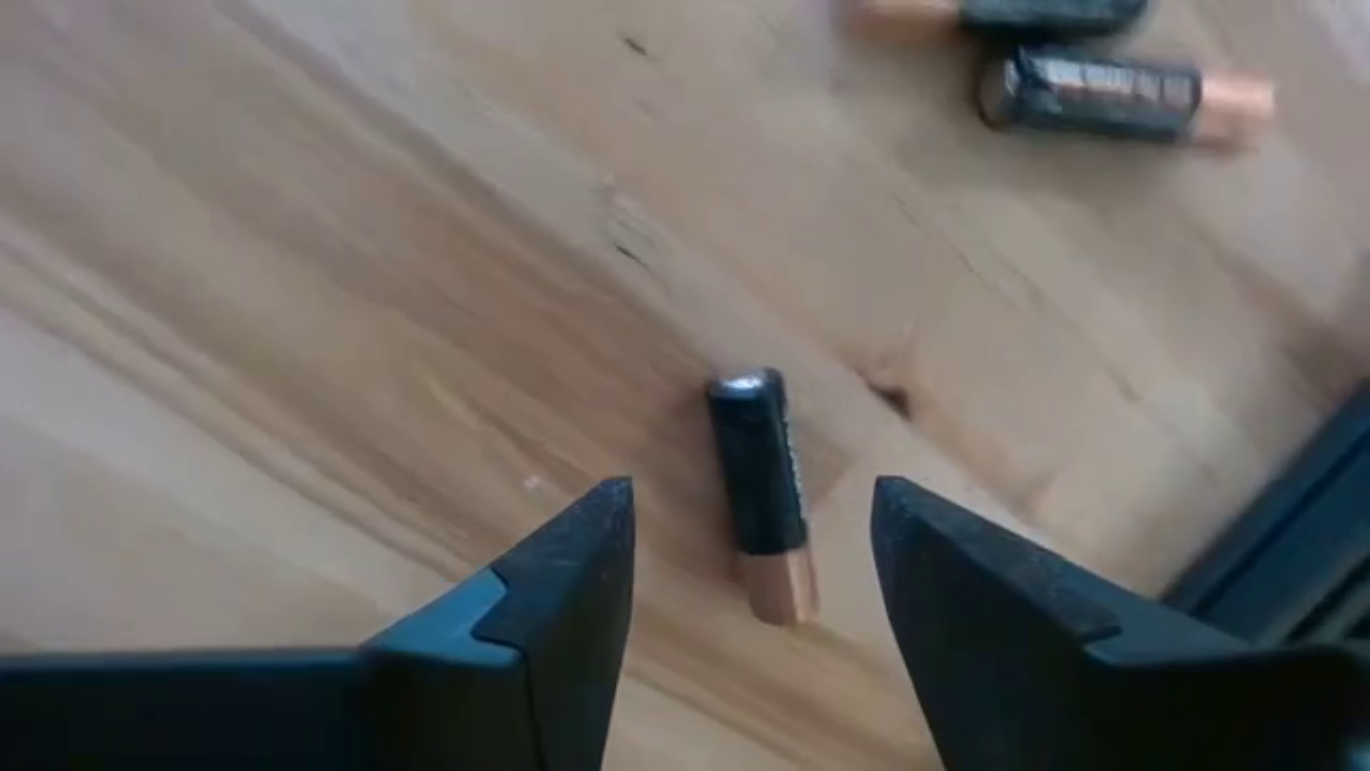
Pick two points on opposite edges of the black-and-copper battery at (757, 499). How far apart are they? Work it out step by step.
Physical size ≈ 1.4 cm
Edges: (730, 505), (802, 491)
Apparent size = √((802 - 730)² + (505 - 491)²) = 73 px
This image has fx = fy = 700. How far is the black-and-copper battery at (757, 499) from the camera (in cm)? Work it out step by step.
Depth = focal length × physical size / apparent size = 700 × 1.4 / 73 = 13.4 cm
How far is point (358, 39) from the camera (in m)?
0.106
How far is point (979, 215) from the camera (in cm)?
13.2
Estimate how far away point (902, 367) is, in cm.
13.8
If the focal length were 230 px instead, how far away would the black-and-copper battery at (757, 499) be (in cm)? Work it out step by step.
Depth = focal length × physical size / apparent size = 230 × 1.4 / 73 = 4.4 cm
